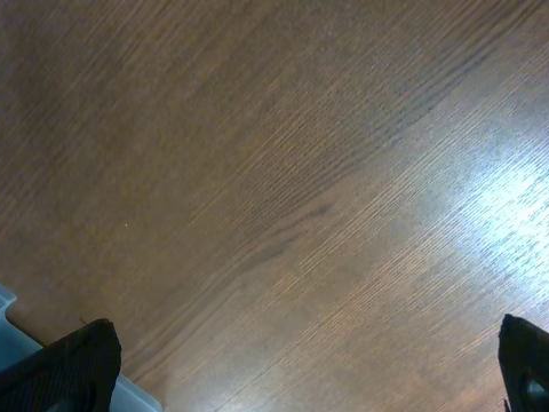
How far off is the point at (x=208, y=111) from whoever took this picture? 0.282 m.
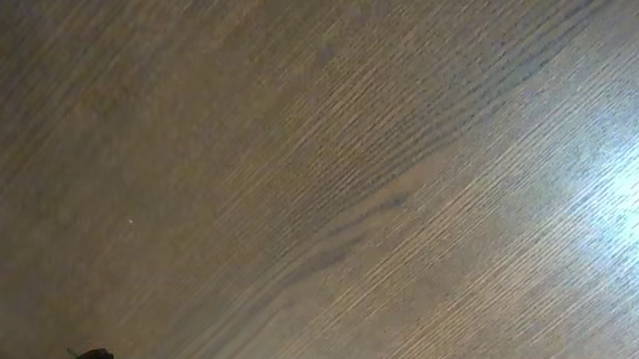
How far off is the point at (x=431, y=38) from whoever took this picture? 0.273 m.
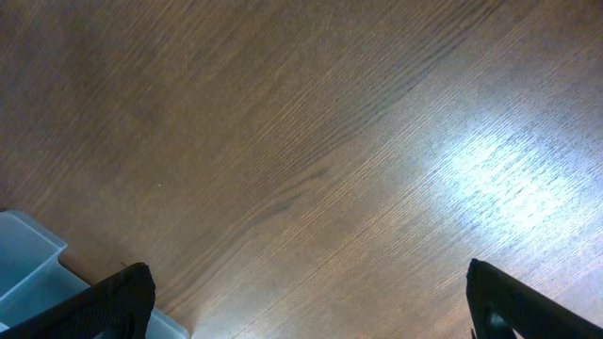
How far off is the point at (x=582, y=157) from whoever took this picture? 0.296 m.
